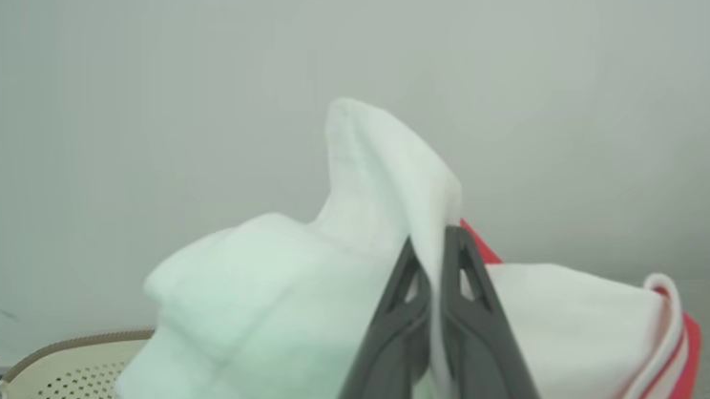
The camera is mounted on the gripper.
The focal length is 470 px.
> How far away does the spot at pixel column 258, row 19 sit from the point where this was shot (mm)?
The depth is 363 millimeters.
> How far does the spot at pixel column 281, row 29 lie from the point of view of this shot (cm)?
Maybe 36 centimeters.
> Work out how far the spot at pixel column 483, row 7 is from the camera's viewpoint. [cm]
It's 34 centimeters away.
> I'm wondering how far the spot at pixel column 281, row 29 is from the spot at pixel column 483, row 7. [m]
I get 0.15 meters.
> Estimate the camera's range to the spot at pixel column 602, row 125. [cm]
About 38 centimeters from the camera.
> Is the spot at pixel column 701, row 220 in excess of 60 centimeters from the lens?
no
